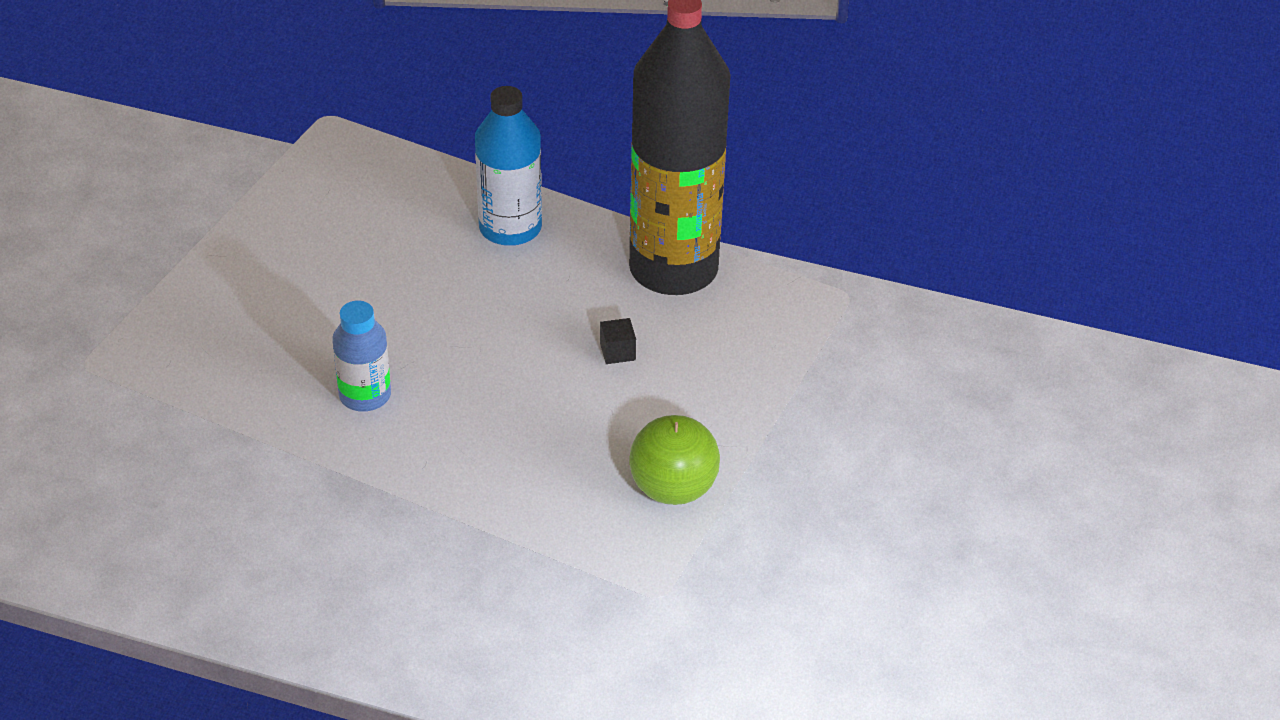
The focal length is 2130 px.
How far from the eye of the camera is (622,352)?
1.99 metres

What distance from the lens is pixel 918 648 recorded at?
69.61 inches

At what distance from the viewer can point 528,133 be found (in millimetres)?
2033

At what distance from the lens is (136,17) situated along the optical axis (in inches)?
151.06

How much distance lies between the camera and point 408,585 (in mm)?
1804

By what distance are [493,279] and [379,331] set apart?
19.9cm

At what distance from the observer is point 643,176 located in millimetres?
1975

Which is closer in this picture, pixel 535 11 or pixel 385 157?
pixel 385 157

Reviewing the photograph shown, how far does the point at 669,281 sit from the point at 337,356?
33.9 centimetres

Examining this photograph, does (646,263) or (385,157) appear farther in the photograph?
(385,157)

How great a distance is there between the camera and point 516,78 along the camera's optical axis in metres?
3.73

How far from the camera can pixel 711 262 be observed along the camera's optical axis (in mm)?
2055

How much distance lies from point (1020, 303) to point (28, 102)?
5.487 ft

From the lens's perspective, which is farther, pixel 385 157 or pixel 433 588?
pixel 385 157

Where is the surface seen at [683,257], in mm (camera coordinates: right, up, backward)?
(41, 97, -2028)

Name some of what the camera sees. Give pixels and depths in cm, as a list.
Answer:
- block [618, 341]: 197.6 cm

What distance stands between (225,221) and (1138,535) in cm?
93.5

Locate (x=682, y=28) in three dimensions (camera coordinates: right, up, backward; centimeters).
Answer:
(3.7, 29.1, -187.4)
